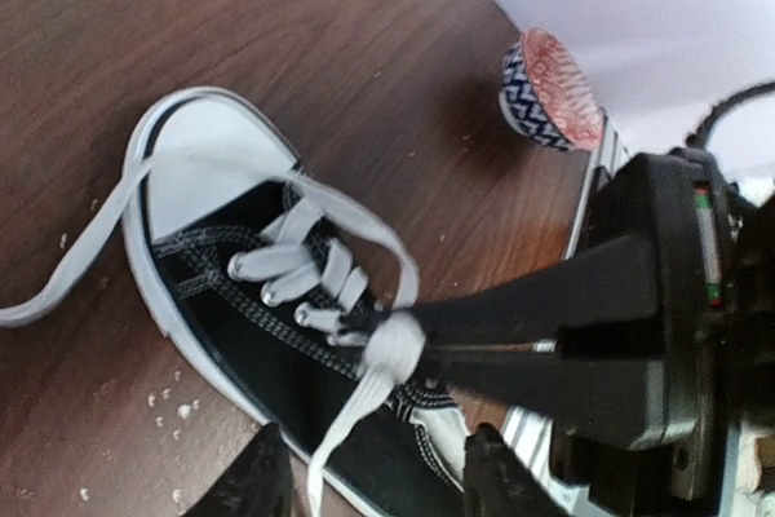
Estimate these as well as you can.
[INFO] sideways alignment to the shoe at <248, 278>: Left by 0.050 meters
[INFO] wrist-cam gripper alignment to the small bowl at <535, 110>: Right by 0.120 meters and up by 0.035 meters
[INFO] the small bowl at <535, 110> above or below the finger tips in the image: Above
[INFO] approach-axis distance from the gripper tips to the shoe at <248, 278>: 0.074 meters
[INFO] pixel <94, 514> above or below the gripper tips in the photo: Below
